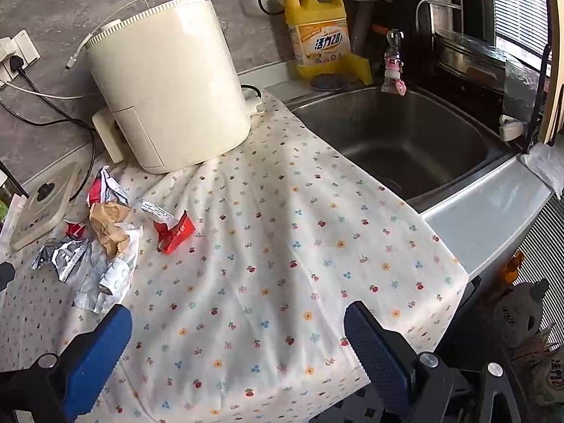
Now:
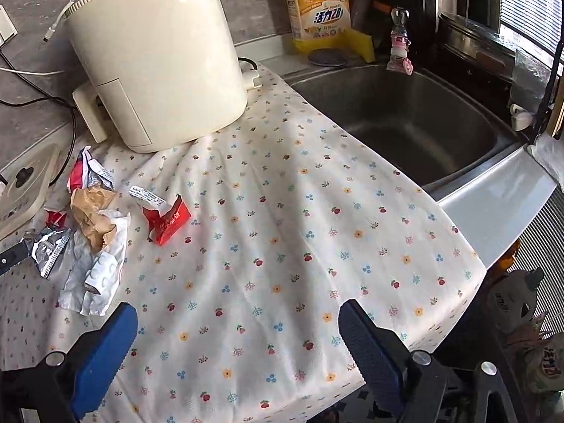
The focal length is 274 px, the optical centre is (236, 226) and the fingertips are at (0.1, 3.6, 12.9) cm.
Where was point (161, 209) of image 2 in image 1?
[169, 223]
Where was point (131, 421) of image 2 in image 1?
[130, 406]
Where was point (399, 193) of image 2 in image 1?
[382, 206]
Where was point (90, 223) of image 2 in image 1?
[106, 233]
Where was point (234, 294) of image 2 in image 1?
[228, 296]
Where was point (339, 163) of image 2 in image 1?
[328, 181]
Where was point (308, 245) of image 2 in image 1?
[294, 253]
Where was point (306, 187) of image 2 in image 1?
[296, 203]
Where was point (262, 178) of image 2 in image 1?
[259, 196]
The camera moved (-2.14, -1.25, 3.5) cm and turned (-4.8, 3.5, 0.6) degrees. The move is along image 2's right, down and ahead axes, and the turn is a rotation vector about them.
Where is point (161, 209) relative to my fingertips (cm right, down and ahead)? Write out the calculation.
Same point in image 1: (169, 223)
Lens distortion: too large to triangulate
Depth ≈ 28.9 cm
Right of the camera ≈ -8.1 cm
Down from the camera ≈ -1.8 cm
From the fingertips = (right, down, depth) - fingertips = (-8.1, -1.8, 28.9) - (0.1, 3.6, 12.9) = (-8.2, -5.4, 16.0) cm
If I closed now, would that point be between the fingertips? no
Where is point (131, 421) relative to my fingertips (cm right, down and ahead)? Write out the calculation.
Same point in image 1: (130, 406)
Lens distortion: too large to triangulate
Depth ≈ 17.7 cm
Right of the camera ≈ -9.0 cm
Down from the camera ≈ 16.7 cm
From the fingertips = (right, down, depth) - fingertips = (-9.0, 16.7, 17.7) - (0.1, 3.6, 12.9) = (-9.1, 13.1, 4.8) cm
If I closed now, would that point be between the fingertips? no
